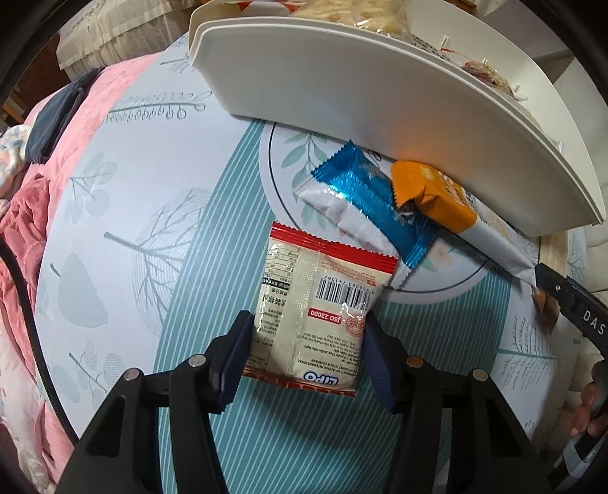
<question>The red-and-white packet at (319, 288): how wide? I need it in mm. Format: JSON</question>
<answer>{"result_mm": 52}</answer>
<question>What depth would a depth sensor at the camera report for the red-and-white packet at (319, 288)? I need it in mm. Format: JSON</question>
<answer>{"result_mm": 107}</answer>
<question>Could you tell me how far apart the blue foil packet at (351, 175) and the red-and-white packet at (319, 288) really are? I need it in mm. Format: JSON</question>
<answer>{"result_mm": 63}</answer>
<question>What distance is the blue foil packet at (351, 175) from the camera at? I need it in mm. Format: JSON</question>
<answer>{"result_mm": 119}</answer>
